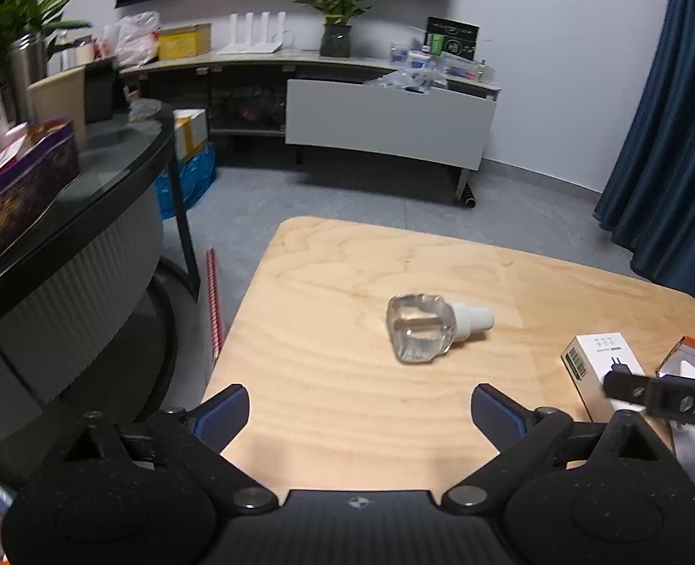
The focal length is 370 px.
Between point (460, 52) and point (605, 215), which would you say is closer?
point (460, 52)

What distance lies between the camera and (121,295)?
418mm

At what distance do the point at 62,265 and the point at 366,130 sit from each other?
955mm

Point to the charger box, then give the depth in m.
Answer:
(596, 367), 0.220 m

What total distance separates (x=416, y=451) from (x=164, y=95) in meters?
1.408

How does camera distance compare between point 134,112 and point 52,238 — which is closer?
point 52,238

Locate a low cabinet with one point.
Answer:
(388,122)

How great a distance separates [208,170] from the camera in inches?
46.83

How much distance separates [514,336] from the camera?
27.9 centimetres

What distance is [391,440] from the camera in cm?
20.5

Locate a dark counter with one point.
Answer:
[69,225]

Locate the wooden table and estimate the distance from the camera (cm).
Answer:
[344,264], 32.6 cm

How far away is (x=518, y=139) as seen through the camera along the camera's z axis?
4.763 feet

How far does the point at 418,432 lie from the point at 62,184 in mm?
389

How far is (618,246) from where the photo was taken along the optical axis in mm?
1285

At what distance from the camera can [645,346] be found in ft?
0.920

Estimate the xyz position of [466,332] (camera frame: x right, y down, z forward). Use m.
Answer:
(0.086, 0.036, 0.252)

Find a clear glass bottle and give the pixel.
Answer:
(420,328)

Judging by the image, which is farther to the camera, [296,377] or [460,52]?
[460,52]

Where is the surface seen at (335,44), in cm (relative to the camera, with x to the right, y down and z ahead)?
(-4.8, -82.9, 107.8)

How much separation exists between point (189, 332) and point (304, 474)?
63.4 centimetres

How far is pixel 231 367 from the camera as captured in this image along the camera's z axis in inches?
9.18
